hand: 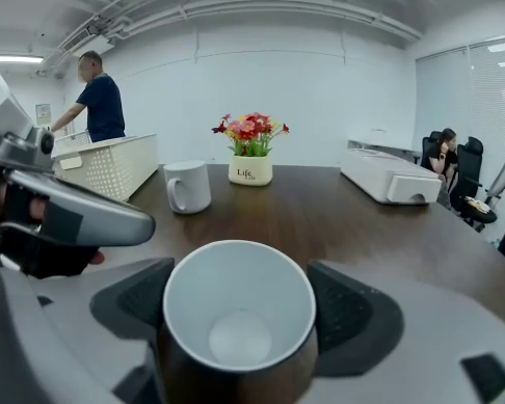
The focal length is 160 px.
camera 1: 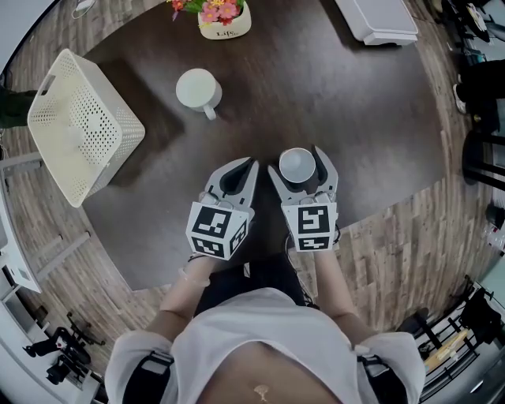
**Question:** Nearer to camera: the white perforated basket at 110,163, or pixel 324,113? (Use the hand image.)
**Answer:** the white perforated basket at 110,163

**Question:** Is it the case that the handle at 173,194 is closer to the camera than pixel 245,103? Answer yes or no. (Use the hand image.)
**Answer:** yes

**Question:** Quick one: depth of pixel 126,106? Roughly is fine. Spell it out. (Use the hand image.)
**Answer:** two hundred twenty centimetres

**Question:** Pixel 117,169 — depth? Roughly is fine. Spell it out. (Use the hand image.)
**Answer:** twenty-seven centimetres

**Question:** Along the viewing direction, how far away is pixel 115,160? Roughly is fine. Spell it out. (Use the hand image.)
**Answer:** twenty-six centimetres

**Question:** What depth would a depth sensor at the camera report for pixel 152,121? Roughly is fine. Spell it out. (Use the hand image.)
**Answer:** two hundred thirty-four centimetres

